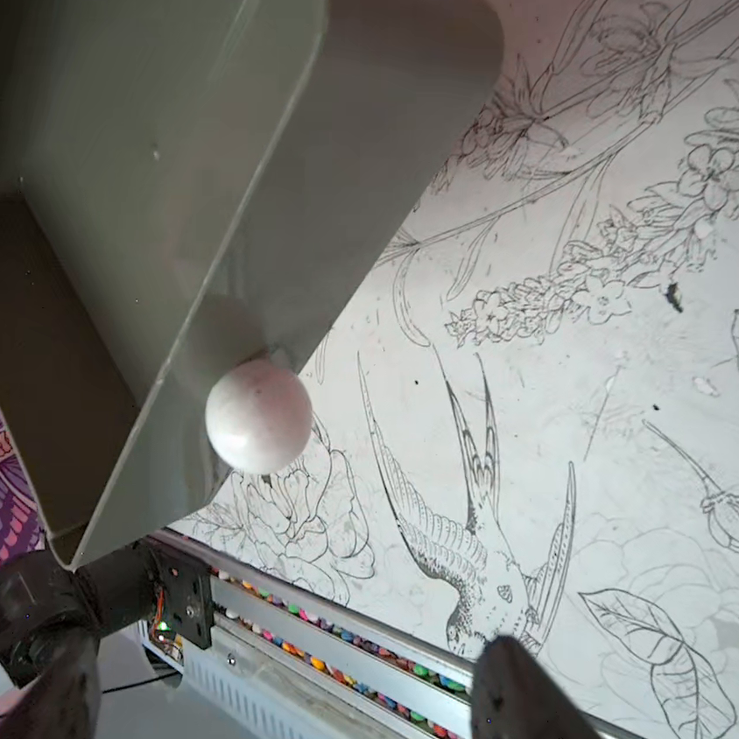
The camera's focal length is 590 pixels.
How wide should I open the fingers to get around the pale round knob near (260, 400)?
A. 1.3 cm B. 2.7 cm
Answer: B
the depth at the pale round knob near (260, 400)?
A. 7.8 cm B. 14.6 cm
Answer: B
